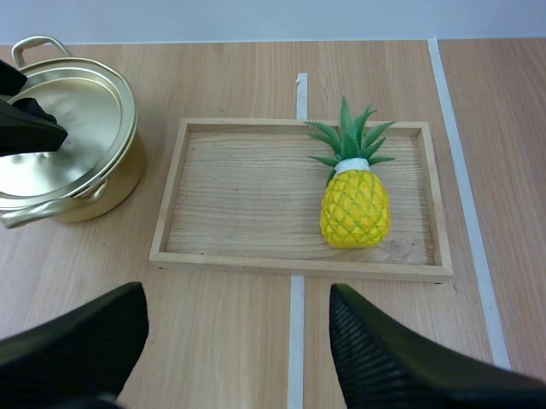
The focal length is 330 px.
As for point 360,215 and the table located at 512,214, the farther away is the table located at 512,214.
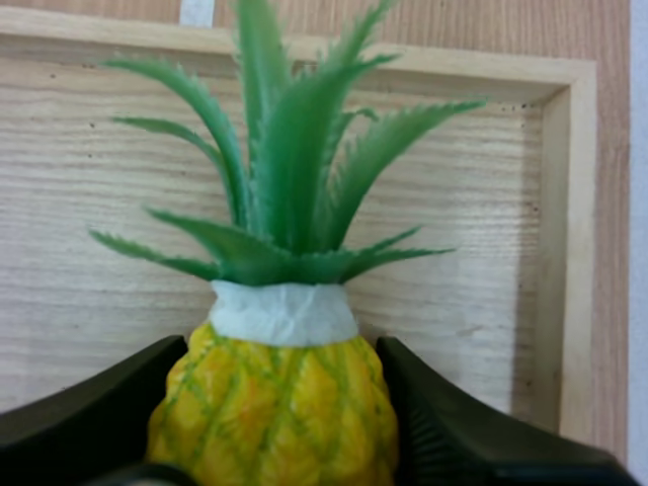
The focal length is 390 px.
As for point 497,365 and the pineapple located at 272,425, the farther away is point 497,365.
